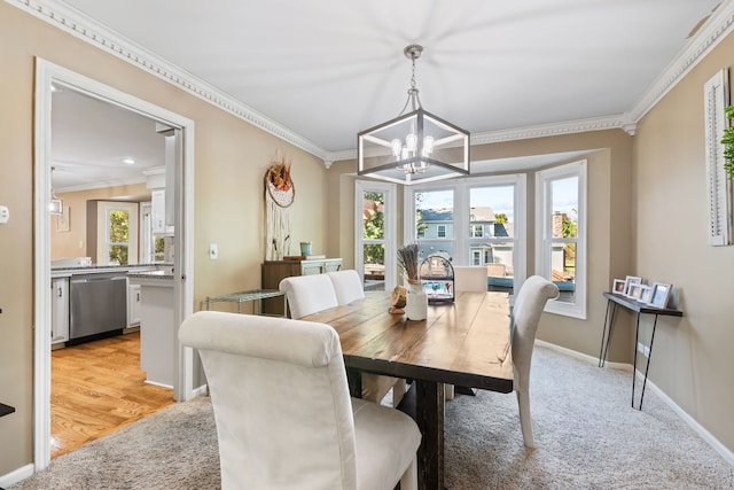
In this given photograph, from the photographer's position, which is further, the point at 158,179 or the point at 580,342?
the point at 158,179

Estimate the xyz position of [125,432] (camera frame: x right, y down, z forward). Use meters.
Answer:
(-1.53, 1.18, 2.12)

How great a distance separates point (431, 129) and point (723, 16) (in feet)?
5.82

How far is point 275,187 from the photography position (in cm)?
350

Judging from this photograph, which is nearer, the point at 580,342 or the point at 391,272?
the point at 580,342

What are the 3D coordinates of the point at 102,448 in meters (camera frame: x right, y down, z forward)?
(-1.54, 1.18, 1.95)

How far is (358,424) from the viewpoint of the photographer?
125cm

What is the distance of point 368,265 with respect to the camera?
477cm

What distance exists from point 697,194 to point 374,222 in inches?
130

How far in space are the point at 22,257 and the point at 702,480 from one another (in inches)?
143

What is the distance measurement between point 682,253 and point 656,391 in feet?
3.84

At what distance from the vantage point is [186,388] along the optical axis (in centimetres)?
257

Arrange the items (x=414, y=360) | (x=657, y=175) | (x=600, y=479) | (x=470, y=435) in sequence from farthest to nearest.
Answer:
(x=657, y=175), (x=470, y=435), (x=600, y=479), (x=414, y=360)

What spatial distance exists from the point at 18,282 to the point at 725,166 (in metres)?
3.16

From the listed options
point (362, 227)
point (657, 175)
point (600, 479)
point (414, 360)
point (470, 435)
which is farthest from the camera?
point (362, 227)

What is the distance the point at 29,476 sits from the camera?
5.59 feet

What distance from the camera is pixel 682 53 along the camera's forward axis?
222 cm

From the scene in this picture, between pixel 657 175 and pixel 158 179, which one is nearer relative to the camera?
pixel 657 175

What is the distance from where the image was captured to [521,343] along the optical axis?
1939mm

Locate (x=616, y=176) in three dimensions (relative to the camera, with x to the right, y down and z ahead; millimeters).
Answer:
(2436, -672, 3275)

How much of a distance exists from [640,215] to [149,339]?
14.7 feet

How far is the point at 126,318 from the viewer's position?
14.8ft

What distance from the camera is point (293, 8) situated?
182 cm
